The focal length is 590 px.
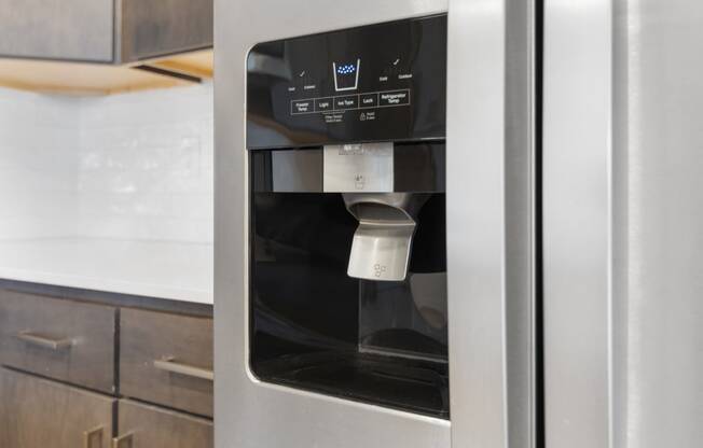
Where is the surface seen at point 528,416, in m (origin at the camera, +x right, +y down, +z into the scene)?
(0.15, 0.16, 0.50)

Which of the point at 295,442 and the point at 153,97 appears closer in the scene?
the point at 295,442

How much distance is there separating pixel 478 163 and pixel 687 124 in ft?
0.51

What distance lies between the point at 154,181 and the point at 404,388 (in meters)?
1.37

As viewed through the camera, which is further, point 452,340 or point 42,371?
point 42,371

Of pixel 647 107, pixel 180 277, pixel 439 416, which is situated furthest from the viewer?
pixel 180 277

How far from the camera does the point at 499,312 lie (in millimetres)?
489

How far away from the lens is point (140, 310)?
1.01 m

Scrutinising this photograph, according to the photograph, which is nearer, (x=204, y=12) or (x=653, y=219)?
(x=653, y=219)

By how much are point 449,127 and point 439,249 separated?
0.19m

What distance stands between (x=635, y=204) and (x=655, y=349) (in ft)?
0.37

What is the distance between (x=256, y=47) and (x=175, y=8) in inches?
28.3

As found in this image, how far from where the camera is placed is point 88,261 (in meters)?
1.32

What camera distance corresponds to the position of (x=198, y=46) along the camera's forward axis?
1.23 metres

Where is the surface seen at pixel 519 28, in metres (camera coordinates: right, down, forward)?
(0.14, -0.16, 0.49)

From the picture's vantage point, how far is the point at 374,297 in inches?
28.7

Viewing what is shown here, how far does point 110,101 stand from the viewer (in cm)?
189

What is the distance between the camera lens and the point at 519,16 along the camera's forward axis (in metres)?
0.49

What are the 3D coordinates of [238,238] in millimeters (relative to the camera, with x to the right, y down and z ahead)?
(-124, 16, 652)

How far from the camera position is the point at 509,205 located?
0.49 metres

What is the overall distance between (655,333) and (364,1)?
0.39 metres

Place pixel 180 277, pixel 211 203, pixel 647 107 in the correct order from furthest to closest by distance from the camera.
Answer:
pixel 211 203 > pixel 180 277 > pixel 647 107

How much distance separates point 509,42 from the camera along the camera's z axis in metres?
0.49
